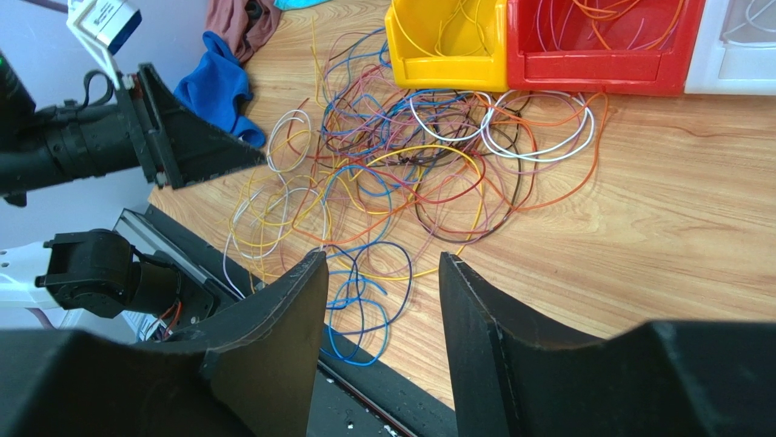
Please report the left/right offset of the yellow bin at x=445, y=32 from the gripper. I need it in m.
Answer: 0.064 m to the right
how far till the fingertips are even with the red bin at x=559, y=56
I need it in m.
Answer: ~0.195 m
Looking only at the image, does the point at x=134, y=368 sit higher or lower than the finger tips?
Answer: lower
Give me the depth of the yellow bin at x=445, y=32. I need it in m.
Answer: ~0.399 m
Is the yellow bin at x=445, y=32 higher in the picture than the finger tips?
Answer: yes
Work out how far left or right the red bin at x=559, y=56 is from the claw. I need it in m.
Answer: 0.131 m to the right
